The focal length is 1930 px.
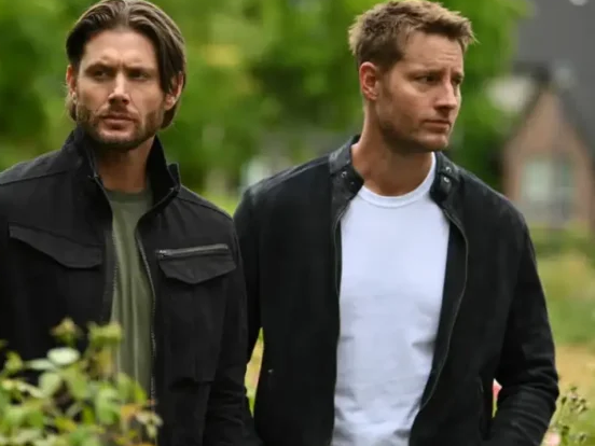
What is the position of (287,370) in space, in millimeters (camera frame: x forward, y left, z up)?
(4466, 24, -341)

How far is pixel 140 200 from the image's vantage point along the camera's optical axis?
13.4 feet

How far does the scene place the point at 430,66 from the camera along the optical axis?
4459mm

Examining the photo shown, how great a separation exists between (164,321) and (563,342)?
1754 cm

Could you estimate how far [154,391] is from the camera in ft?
12.8

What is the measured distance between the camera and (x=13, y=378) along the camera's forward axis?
143 inches

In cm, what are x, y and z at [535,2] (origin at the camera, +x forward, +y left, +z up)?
(7466, -910, 845)

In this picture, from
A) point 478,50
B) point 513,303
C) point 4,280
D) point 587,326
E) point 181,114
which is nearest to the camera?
point 4,280

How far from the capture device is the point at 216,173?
5894cm

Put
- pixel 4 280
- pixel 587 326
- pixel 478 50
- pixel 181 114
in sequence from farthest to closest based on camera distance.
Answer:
1. pixel 478 50
2. pixel 181 114
3. pixel 587 326
4. pixel 4 280

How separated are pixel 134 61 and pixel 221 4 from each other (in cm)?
4074

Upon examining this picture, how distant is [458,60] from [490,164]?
59.2 metres

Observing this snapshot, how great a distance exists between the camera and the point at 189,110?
134ft

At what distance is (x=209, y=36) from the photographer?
1721 inches

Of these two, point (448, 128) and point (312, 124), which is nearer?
point (448, 128)

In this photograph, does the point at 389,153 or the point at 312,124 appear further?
the point at 312,124

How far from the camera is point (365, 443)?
14.4 feet

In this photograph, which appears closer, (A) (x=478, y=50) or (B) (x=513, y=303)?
(B) (x=513, y=303)

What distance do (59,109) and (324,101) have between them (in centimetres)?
1826

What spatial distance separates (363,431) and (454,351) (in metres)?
0.29

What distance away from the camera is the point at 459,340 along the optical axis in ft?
14.7

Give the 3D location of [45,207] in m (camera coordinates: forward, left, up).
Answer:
(3.93, 0.52, 0.03)

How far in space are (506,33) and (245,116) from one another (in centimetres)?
686
